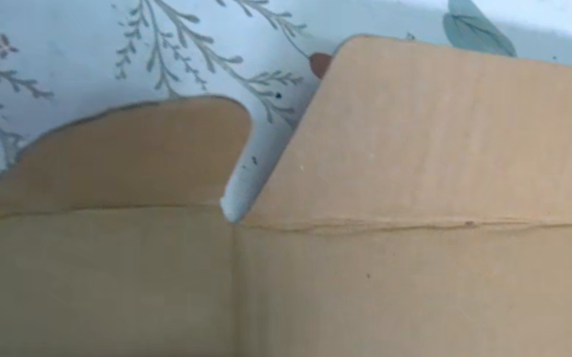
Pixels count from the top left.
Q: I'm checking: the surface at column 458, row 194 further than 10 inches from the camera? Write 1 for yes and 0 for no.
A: 0
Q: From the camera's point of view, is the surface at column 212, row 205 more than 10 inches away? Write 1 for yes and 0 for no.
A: 0
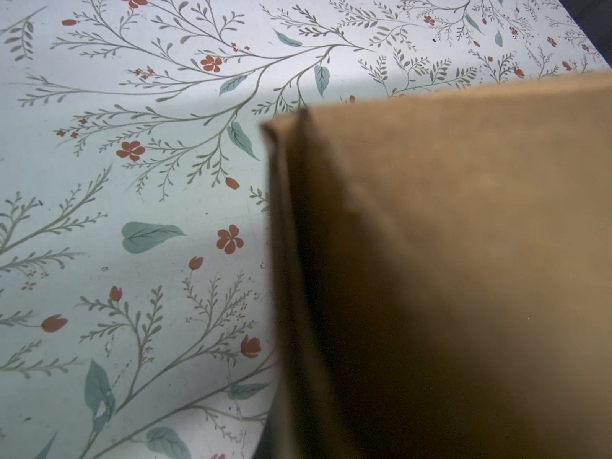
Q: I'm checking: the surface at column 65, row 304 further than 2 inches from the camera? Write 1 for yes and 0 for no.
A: 1
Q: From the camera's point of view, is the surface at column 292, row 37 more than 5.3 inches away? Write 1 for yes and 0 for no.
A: 1
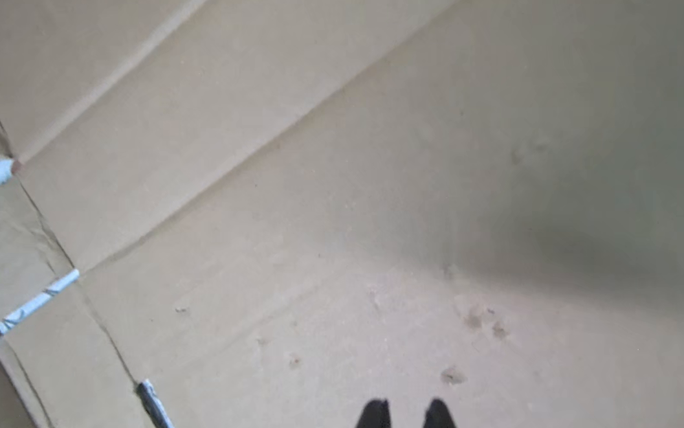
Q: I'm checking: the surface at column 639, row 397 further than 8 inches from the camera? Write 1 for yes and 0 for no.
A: 0
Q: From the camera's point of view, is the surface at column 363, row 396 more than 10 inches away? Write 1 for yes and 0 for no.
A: 0
